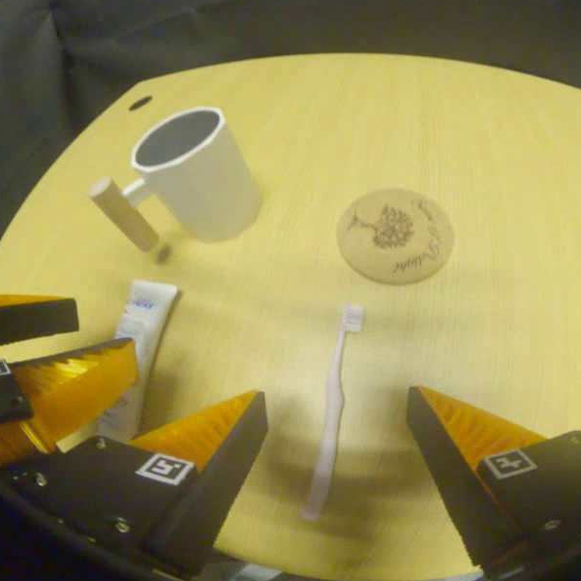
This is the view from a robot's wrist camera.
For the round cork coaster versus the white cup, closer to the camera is the white cup.
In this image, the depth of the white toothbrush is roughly 230 mm.
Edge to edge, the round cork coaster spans 100 mm.
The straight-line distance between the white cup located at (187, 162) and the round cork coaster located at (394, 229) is 178 mm.
